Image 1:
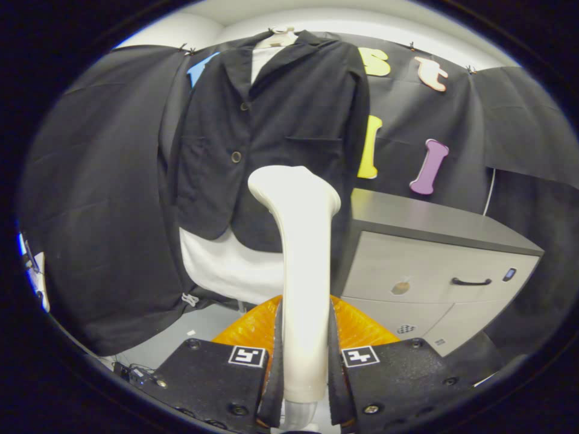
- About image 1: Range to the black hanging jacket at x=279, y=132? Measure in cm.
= 28.1
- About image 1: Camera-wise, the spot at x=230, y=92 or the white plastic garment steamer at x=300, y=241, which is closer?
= white plastic garment steamer at x=300, y=241
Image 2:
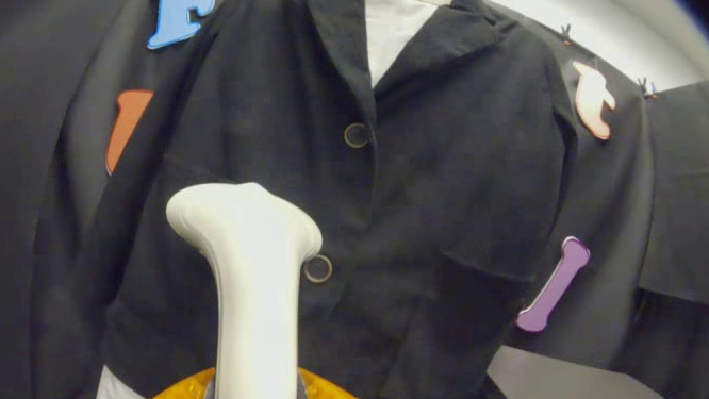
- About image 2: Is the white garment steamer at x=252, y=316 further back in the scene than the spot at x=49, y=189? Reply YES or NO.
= NO.
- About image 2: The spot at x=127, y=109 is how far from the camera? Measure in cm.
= 64.2
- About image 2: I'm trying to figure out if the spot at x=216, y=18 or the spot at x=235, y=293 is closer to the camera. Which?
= spot at x=235, y=293
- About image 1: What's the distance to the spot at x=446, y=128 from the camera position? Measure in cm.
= 47.9
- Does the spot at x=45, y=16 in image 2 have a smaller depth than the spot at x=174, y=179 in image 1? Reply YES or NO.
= NO.
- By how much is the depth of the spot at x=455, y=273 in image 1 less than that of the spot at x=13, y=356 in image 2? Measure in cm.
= 22.7
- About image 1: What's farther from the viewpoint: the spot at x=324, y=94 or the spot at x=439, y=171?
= spot at x=439, y=171
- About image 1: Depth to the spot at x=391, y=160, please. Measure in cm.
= 60.2
